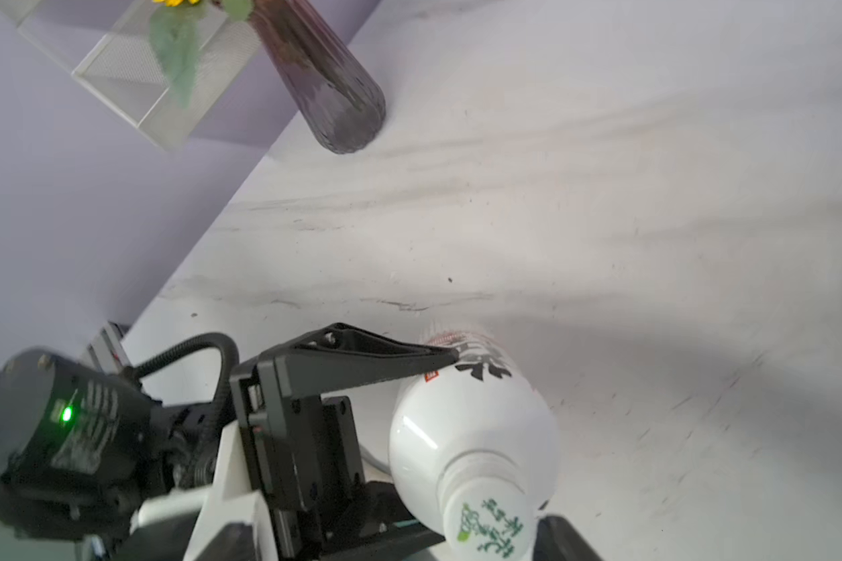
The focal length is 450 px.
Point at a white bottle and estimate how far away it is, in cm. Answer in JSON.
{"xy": [475, 425], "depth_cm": 17.7}
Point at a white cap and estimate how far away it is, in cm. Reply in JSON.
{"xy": [488, 515], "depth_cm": 14.4}
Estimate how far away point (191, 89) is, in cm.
39.7
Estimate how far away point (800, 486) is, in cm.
25.7
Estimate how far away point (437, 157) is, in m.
0.508
